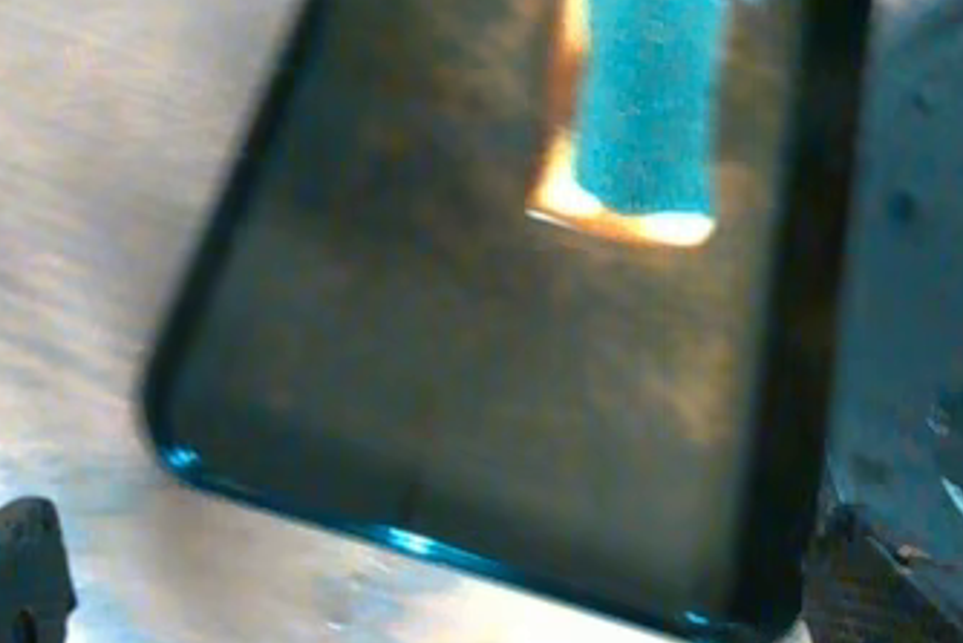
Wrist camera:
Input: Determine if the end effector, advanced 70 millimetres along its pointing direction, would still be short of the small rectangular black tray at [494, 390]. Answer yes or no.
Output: yes
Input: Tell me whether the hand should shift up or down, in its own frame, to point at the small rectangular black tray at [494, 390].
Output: down
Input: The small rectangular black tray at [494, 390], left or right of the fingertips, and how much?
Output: right by 17 millimetres
